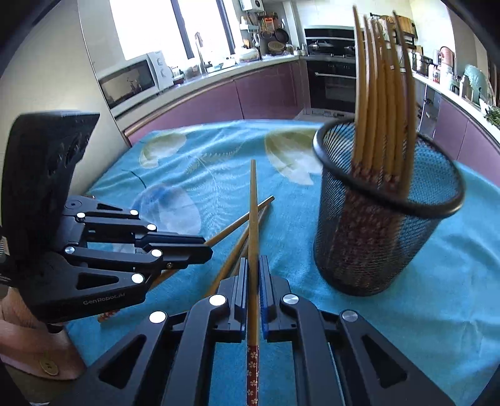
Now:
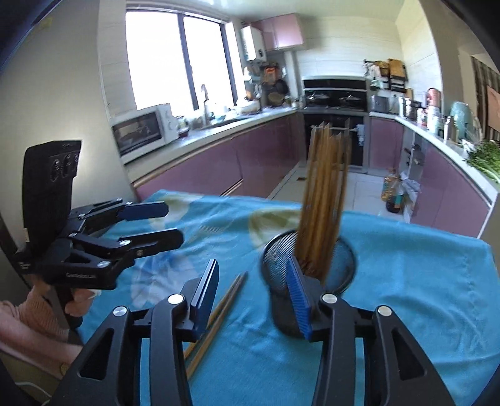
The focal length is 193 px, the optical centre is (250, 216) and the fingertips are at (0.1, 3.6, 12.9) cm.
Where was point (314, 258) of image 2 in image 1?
[385, 167]
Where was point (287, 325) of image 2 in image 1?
[340, 278]
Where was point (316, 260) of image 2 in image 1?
[390, 170]
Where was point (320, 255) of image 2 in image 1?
[394, 164]
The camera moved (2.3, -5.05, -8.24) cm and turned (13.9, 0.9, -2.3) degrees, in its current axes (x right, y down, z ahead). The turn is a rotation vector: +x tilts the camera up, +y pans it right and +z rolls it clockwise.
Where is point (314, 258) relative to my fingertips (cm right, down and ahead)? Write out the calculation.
Same point in image 1: (385, 167)
Lens distortion: too large to triangulate
Depth by eye: about 17.7 cm
Right of the camera: about 6.2 cm
Down from the camera: about 4.1 cm
Offset = (right, down, depth) - fingertips = (6.2, 4.1, 17.7) - (0.1, 3.6, 12.9) = (6.1, 0.5, 4.8) cm
Between the fingers? no
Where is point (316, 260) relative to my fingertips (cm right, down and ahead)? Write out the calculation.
Same point in image 1: (390, 170)
Lens distortion: too large to triangulate
Depth by eye: about 17.6 cm
Right of the camera: about 6.4 cm
Down from the camera: about 4.4 cm
Offset = (right, down, depth) - fingertips = (6.4, 4.4, 17.6) - (0.1, 3.6, 12.9) = (6.3, 0.8, 4.7) cm
Between the fingers? no
